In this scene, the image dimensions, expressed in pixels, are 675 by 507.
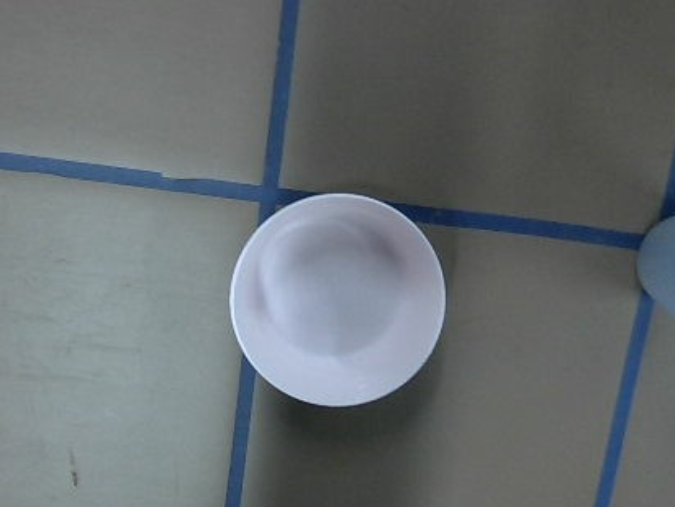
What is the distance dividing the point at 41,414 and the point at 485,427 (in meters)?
0.28

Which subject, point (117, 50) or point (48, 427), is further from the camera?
point (48, 427)

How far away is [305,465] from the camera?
48.1 cm

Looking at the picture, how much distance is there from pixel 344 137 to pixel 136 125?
12.0cm

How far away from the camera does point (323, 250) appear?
45.4 centimetres

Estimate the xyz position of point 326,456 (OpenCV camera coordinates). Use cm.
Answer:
(-0.7, 12.9, 48.2)

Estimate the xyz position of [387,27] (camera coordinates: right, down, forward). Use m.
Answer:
(0.028, -0.127, 0.441)

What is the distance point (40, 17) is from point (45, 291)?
6.13 inches

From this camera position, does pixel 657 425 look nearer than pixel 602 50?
No

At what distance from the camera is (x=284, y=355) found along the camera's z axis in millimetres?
449

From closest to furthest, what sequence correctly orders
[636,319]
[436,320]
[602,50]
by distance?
[436,320], [602,50], [636,319]

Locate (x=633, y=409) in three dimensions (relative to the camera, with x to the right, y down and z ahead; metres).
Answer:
(0.187, 0.099, 0.495)

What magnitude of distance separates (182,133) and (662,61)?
10.95 inches

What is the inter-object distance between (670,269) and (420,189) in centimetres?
14.3

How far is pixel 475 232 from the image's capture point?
465 millimetres

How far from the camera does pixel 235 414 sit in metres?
0.47

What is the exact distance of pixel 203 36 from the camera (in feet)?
1.42

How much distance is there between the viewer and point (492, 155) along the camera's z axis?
0.46 metres

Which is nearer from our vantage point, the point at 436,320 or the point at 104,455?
the point at 436,320

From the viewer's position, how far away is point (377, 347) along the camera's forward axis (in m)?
0.46

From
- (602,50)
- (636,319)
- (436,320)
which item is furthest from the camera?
(636,319)

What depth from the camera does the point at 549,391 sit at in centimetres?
48.8

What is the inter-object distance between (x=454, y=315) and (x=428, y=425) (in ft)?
0.24
